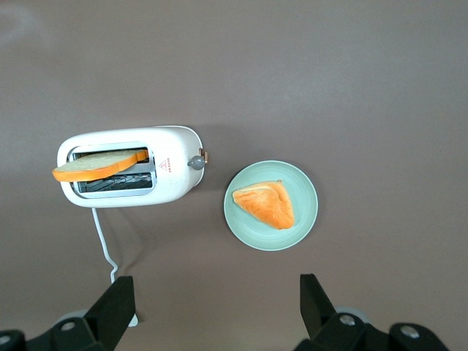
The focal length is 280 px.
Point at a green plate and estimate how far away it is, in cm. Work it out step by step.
Location: (254, 233)
Edge pixels: (224, 205), (317, 205)
Size in the image = 317 − 224 = 93 px
Real size ≈ 20.1 cm
Distance from the camera = focal length × real size ÷ size in the image = 280 × 20.1 ÷ 93 = 60.5 cm
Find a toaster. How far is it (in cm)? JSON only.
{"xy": [161, 178], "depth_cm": 46.0}
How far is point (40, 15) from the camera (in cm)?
58.8
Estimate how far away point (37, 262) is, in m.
0.672
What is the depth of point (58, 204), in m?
0.647
